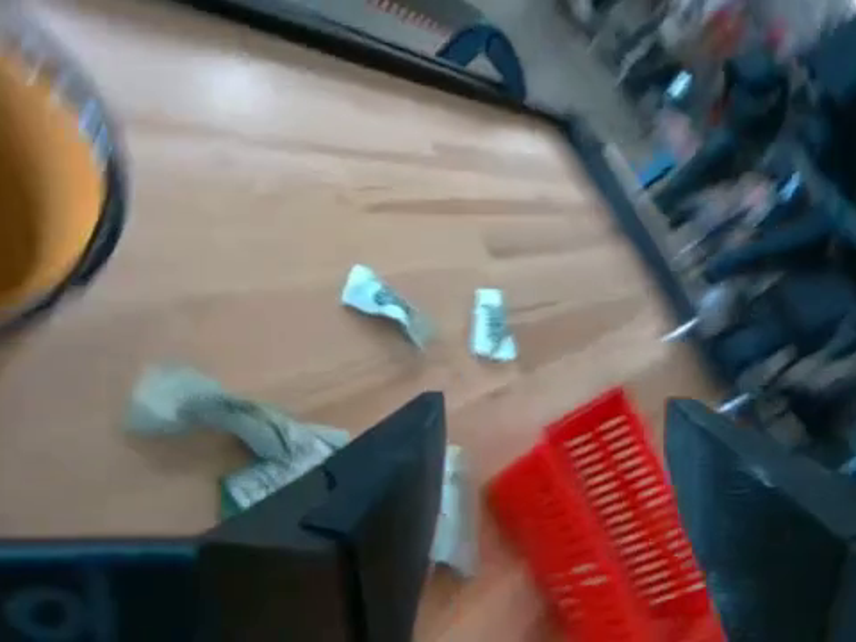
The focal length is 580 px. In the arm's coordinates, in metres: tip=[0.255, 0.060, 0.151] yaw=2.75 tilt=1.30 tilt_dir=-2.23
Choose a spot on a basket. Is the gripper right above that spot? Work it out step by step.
Basket: pixel (609, 514)
Spot straight below the gripper: below the image
Error right in the image ≈ 0.215 m
Error up in the image ≈ 0.131 m
Image right, in the arm's axes = (cos(yaw), sin(yaw)) = (cos(2.75), sin(2.75)) = (-0.924, 0.382)
Image up, in the arm's axes = (-sin(yaw), cos(yaw)) = (-0.382, -0.924)
Move = error right * image right + error up * image up = 0.215 * (-0.924, 0.382) + 0.131 * (-0.382, -0.924) = (-0.249, -0.039) m
Target = tip + move = (0.255, 0.060) + (-0.249, -0.039) = (0.006, 0.021) m
Distance to move = sqrt((-0.249)^2 + (-0.039)^2) = 0.252 m
Lined up (within 0.02 m)? 0.252 >= 0.02, so no
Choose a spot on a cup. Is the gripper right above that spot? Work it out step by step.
Cup: pixel (8, 179)
Spot straight below the gripper: below the image
Error right in the image ≈ -0.114 m
Error up in the image ≈ 0.064 m
Image right, in the arm's axes = (cos(yaw), sin(yaw)) = (cos(2.75), sin(2.75)) = (-0.924, 0.382)
Image up, in the arm's axes = (-sin(yaw), cos(yaw)) = (-0.382, -0.924)
Move = error right * image right + error up * image up = -0.114 * (-0.924, 0.382) + 0.064 * (-0.382, -0.924) = (0.081, -0.103) m
Target = tip + move = (0.255, 0.060) + (0.081, -0.103) = (0.336, -0.043) m
Distance to move = sqrt(0.081^2 + (-0.103)^2) = 0.131 m
Lined up (within 0.02 m)? 0.131 >= 0.02, so no
